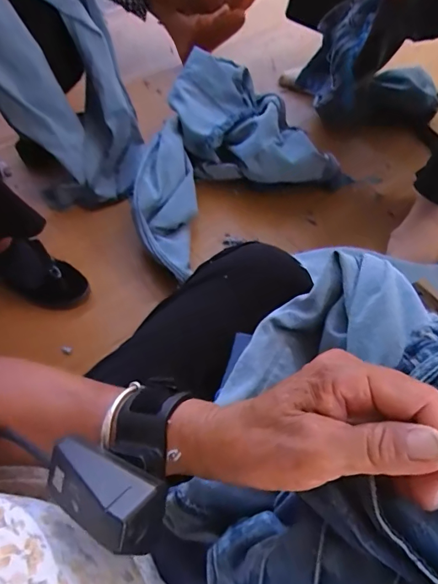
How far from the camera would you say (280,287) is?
17.15 inches

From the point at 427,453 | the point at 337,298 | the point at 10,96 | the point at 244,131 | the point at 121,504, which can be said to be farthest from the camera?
the point at 244,131

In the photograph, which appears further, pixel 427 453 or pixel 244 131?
pixel 244 131

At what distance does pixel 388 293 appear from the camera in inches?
13.23

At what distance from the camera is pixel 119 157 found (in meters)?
1.166

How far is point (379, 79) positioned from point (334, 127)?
0.158 m

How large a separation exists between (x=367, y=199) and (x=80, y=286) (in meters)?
0.682

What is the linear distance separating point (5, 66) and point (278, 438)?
991mm

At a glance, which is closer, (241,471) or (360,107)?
(241,471)

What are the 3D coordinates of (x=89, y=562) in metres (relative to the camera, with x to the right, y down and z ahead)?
(-0.069, 0.143, 0.226)

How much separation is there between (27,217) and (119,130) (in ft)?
1.894

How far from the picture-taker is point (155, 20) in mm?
1733

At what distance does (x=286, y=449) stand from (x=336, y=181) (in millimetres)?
939

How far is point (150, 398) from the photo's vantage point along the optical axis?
0.254m

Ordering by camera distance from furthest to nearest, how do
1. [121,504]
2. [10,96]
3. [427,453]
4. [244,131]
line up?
[244,131]
[10,96]
[121,504]
[427,453]

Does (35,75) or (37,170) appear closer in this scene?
(35,75)

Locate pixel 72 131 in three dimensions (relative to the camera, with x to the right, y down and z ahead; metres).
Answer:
(-0.355, -0.390, 1.035)

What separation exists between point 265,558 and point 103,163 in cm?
109.6

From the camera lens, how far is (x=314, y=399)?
7.71 inches

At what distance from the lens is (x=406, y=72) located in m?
1.169

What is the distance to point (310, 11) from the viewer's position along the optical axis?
110.4 cm

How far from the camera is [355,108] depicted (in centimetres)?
116.0

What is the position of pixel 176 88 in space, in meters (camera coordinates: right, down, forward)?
(-0.114, -0.541, 1.135)
